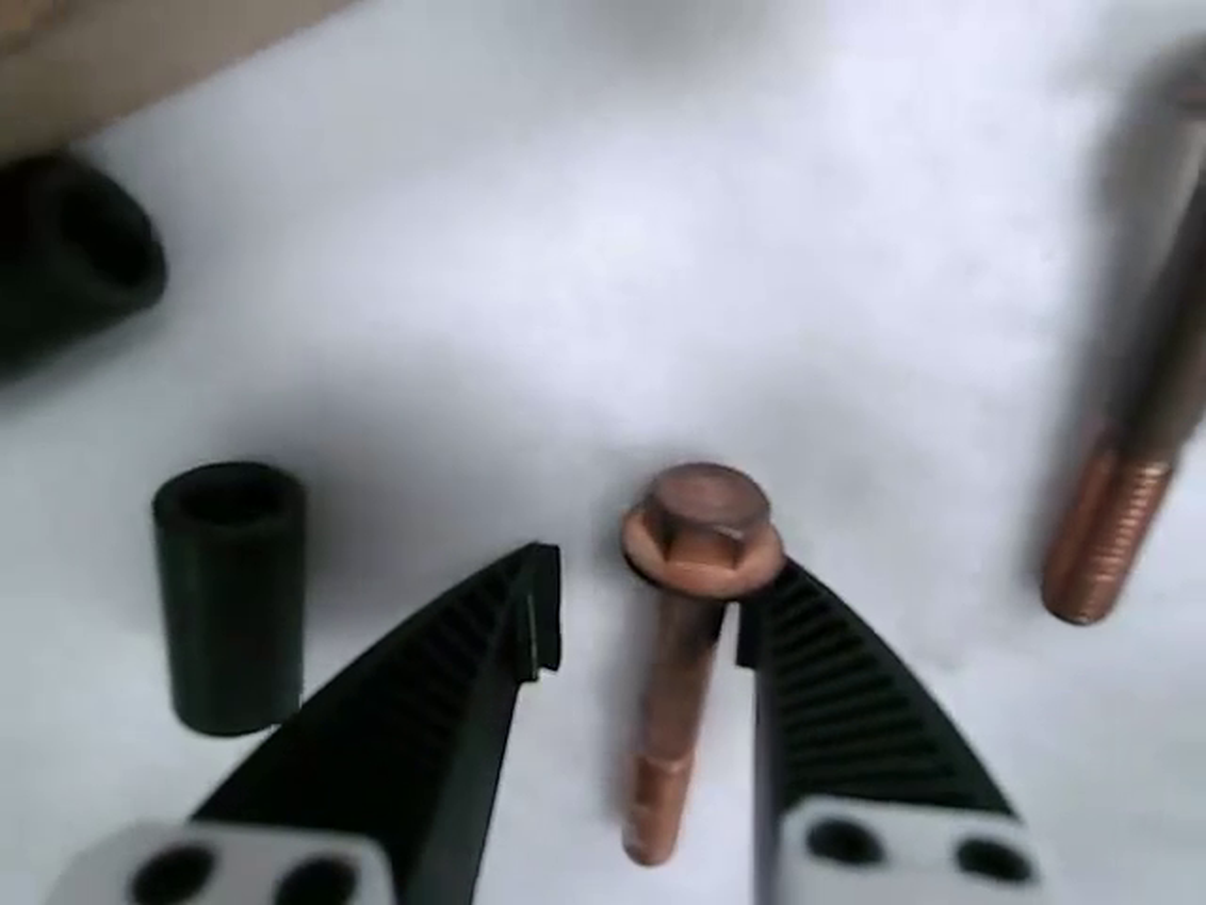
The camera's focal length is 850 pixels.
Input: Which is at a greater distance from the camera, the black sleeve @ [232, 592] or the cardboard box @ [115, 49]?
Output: the black sleeve
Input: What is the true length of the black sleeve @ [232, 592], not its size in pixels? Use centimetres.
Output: about 3.9 centimetres
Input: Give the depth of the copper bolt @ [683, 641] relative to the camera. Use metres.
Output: about 0.115 metres
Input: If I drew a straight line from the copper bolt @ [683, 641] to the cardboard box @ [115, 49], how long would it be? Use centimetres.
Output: about 9.4 centimetres
